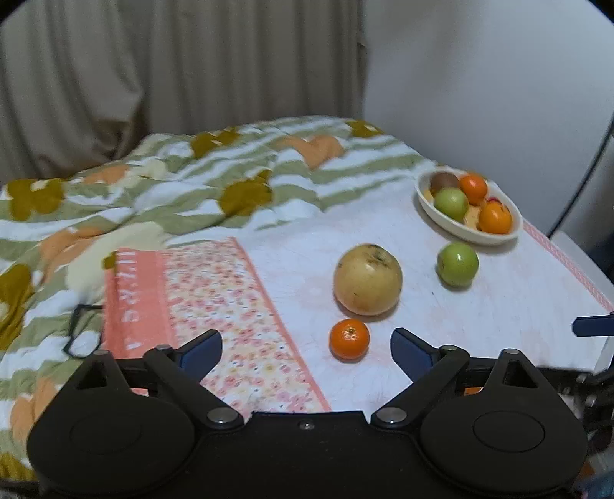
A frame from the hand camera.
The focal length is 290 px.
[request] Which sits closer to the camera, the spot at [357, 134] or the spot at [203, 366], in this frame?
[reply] spot at [203, 366]
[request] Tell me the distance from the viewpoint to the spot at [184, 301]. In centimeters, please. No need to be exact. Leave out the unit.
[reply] 30
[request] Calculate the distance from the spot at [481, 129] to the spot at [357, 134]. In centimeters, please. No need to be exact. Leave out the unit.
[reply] 50
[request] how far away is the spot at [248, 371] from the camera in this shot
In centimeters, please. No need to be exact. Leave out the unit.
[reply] 24
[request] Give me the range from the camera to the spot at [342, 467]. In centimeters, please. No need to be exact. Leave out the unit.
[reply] 5
